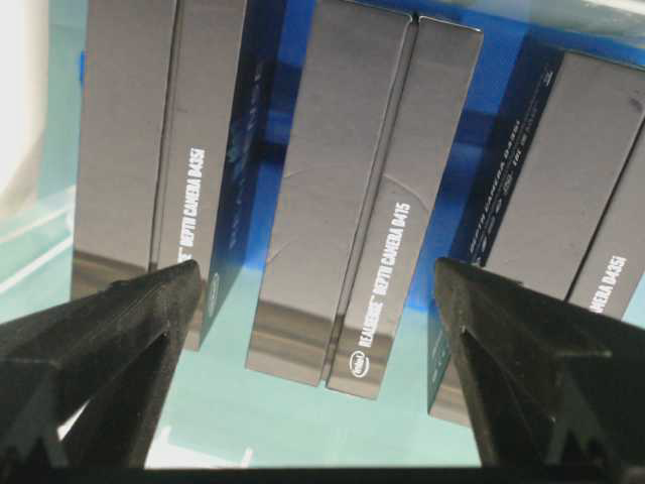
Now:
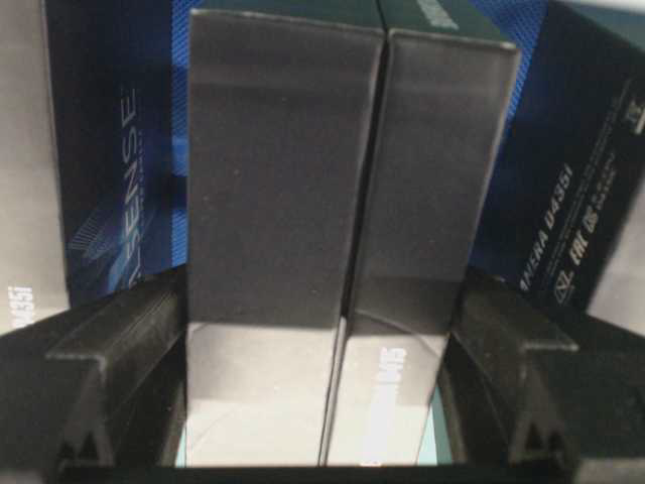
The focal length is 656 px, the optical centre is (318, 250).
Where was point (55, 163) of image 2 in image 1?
[234, 75]
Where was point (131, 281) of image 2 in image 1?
[239, 187]
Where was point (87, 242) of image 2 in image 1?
[233, 134]
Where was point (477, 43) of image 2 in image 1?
[463, 25]
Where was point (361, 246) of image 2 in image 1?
[394, 135]
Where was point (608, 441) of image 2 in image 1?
on the gripper
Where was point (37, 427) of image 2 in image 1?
on the gripper
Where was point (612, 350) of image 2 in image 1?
on the gripper
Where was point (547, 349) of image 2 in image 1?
on the gripper
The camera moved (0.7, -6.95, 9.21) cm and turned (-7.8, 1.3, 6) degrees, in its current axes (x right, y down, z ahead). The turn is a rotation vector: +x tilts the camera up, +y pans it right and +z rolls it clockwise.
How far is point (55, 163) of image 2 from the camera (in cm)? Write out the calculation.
Same point in image 1: (234, 75)
Lens distortion: small
With the camera's turn undone = (234, 75) rotated by (7.8, -1.3, -6) degrees = (191, -14)
Parallax in y = -14 - 163 = -177 px
Pixels from centre = -14 - 250 = -264 px
Depth = (focal length * move down - pixels from centre * move ahead) / parallax = (656 * (-6.95) - (-264) * 9.21) / (-177) = (-4559.2 - (-2431.44)) / (-177) = -2127.76 / (-177) = 12.0 cm
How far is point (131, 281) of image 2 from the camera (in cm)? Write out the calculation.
Same point in image 1: (239, 187)
Lens distortion: small
With the camera's turn undone = (239, 187) rotated by (7.8, -1.3, -6) degrees = (211, 105)
Parallax in y = 105 - 281 = -176 px
Pixels from centre = 105 - 250 = -145 px
Depth = (focal length * move down - pixels from centre * move ahead) / parallax = (656 * (-6.95) - (-145) * 9.21) / (-176) = (-4559.2 - (-1335.45)) / (-176) = -3223.75 / (-176) = 18.3 cm
